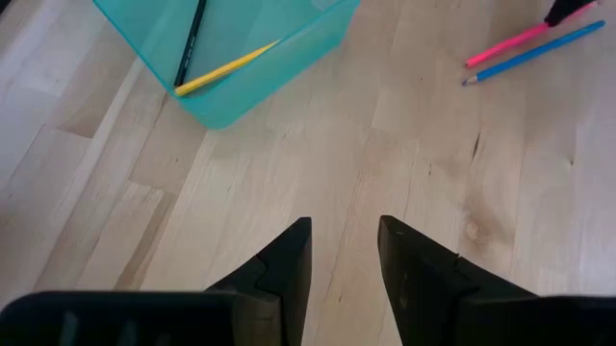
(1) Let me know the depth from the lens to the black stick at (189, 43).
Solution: 0.306 m
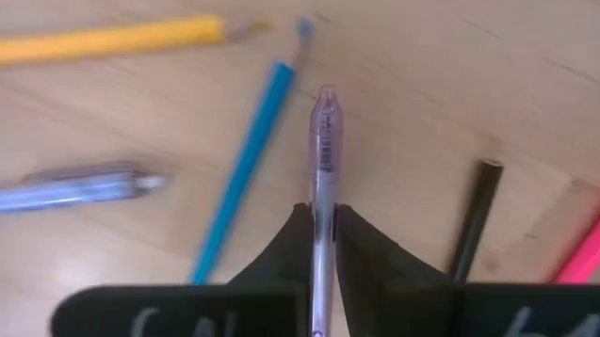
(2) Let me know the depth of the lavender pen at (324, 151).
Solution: 0.102 m
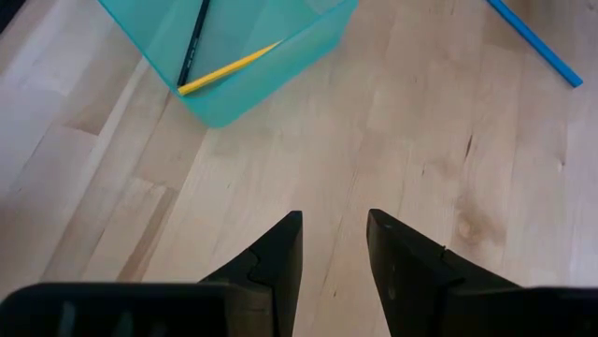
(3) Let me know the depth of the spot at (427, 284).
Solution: 0.062 m
